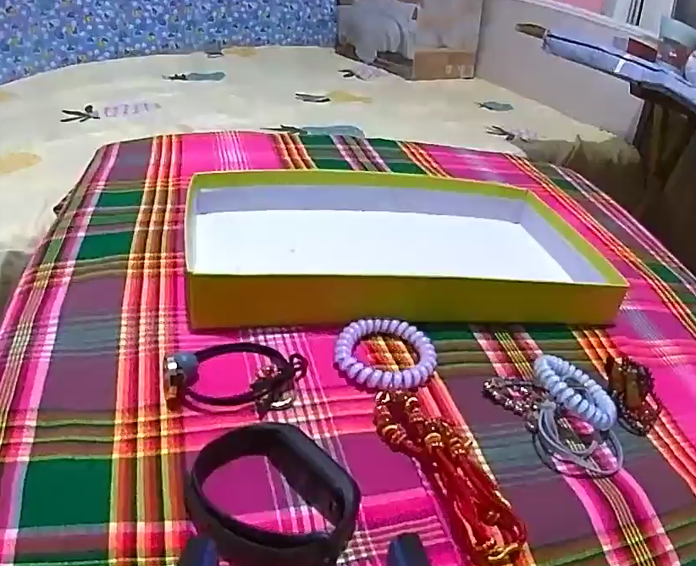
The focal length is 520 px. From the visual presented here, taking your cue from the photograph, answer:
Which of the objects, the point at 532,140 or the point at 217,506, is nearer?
the point at 217,506

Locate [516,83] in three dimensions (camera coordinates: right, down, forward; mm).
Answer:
(547, -678, 1568)

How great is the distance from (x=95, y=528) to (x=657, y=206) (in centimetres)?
125.3

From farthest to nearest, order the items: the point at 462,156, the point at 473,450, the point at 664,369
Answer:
the point at 462,156, the point at 664,369, the point at 473,450

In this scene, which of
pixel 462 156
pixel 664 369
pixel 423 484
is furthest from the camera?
pixel 462 156

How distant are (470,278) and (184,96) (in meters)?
0.96

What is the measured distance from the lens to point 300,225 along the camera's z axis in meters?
0.37

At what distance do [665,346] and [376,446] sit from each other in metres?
0.26

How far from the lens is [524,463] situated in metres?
0.22

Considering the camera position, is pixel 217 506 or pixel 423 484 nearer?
pixel 217 506

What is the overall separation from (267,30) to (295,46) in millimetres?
122

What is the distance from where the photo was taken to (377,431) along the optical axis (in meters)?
0.22

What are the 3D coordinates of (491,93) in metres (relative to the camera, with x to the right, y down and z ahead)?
(0.447, -0.611, 1.524)

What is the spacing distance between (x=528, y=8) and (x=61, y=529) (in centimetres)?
175.8

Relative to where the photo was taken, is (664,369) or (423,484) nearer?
(423,484)

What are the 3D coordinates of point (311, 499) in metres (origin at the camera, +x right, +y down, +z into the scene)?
(-0.013, 0.080, 0.182)

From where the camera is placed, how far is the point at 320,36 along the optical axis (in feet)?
5.59

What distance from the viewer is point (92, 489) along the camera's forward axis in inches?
6.67

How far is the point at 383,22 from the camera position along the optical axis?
5.014ft

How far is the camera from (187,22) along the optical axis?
139.8 centimetres

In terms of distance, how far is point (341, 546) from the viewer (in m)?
0.16

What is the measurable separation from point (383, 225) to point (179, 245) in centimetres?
14.9

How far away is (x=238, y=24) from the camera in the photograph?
1503 millimetres
